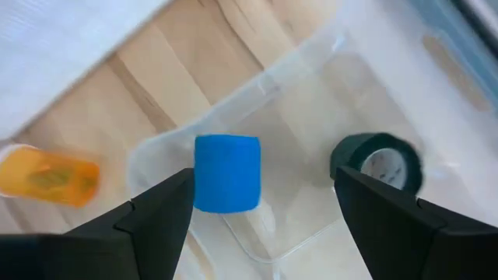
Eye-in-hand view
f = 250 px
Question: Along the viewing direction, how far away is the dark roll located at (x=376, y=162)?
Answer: 16.2 centimeters

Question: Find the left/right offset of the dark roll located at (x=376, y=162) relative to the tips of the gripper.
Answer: 7.3 centimeters to the right

